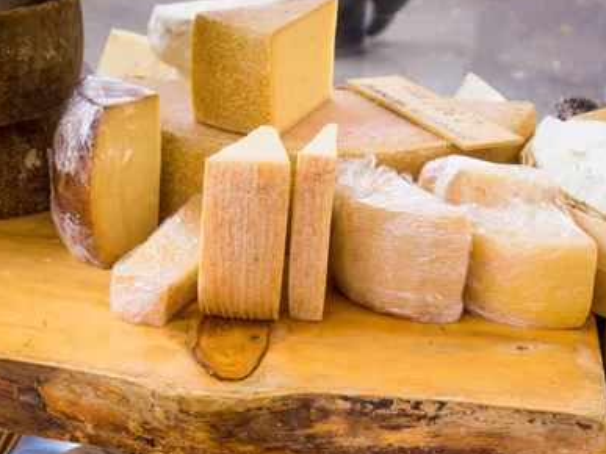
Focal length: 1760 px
Q1. The large cheese block at (342,113) — depth, in m? Leave out the unit.
A1. 1.51

